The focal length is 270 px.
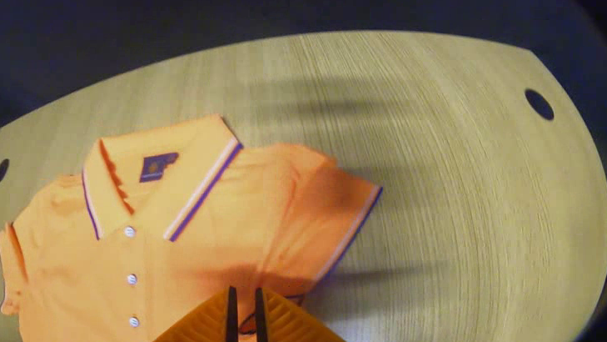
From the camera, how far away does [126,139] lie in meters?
0.23

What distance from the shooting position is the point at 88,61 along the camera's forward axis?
25.0 centimetres

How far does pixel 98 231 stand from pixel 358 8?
395 millimetres

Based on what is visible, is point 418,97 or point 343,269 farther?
point 418,97

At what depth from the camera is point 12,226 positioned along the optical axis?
0.576 ft

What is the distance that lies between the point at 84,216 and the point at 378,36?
0.42 m

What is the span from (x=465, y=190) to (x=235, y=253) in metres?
0.20

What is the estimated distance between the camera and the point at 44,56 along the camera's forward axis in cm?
20.3

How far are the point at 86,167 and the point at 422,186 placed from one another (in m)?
0.32

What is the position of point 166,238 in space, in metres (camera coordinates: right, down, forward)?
(-0.104, 0.059, 0.180)

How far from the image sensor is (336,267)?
0.584ft

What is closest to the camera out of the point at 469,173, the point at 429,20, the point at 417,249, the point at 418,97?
the point at 417,249

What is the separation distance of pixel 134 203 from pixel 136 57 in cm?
23.5

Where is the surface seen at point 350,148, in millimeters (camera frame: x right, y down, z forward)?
(40, -22, 226)

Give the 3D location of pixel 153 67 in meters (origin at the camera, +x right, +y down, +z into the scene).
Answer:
(-0.196, -0.167, 0.300)

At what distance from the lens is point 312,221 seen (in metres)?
0.19

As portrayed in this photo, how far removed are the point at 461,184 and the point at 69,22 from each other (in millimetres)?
453

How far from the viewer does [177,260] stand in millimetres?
176

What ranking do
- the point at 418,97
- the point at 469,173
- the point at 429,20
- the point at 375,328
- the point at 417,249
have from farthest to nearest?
1. the point at 429,20
2. the point at 418,97
3. the point at 469,173
4. the point at 417,249
5. the point at 375,328

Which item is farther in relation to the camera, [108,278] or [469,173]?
[469,173]

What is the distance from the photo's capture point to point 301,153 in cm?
22.1

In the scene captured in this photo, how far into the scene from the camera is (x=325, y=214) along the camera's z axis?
195 mm

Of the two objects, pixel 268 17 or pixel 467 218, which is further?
pixel 268 17
